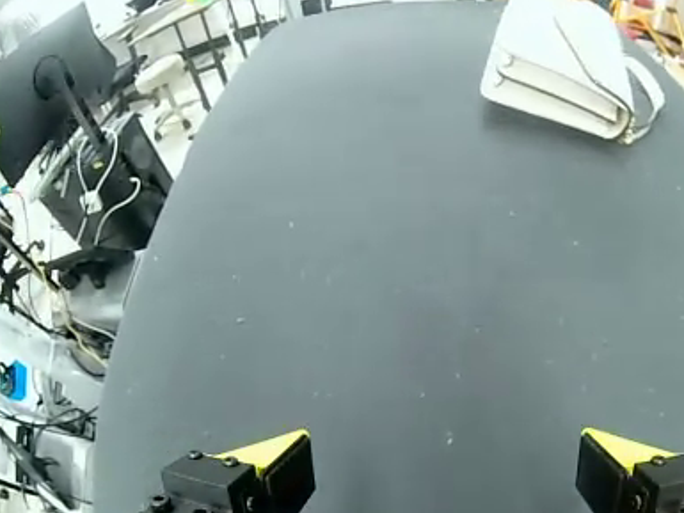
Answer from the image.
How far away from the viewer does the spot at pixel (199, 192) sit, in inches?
14.5 inches.
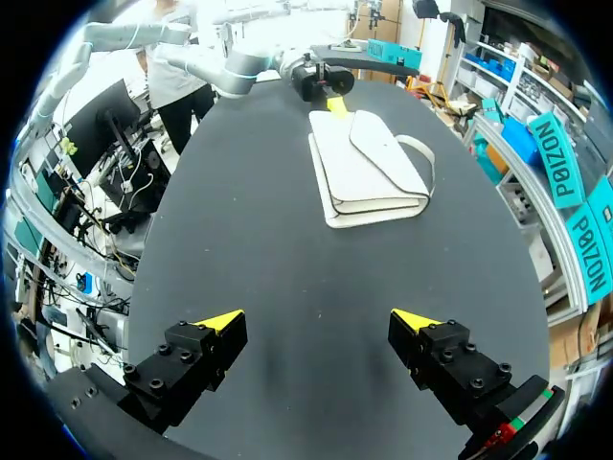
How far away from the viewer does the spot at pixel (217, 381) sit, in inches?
2.8 inches.
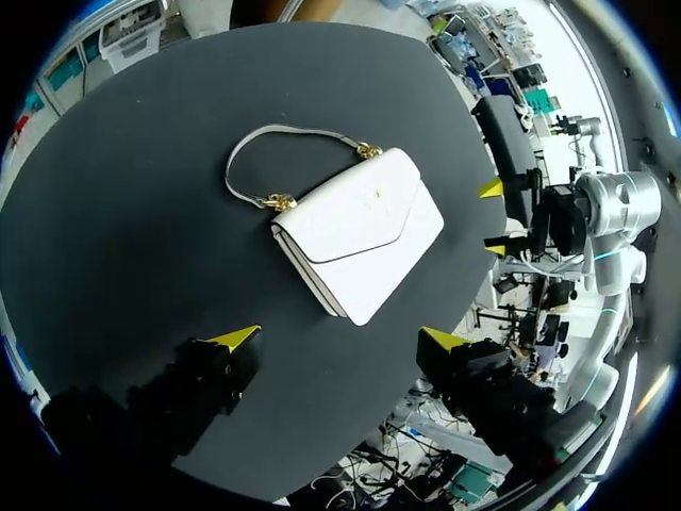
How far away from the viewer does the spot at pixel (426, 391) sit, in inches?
42.1 inches.
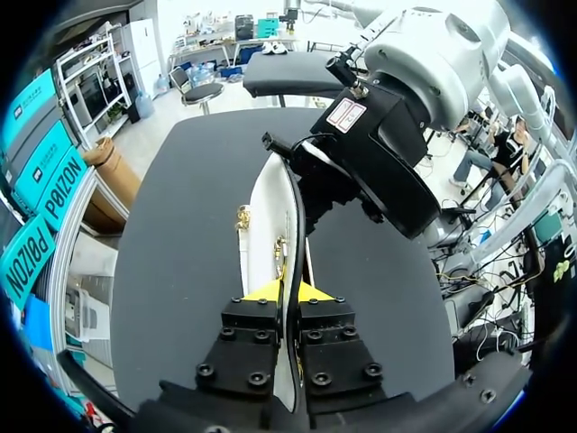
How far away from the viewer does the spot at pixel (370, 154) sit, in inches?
3.9 inches.
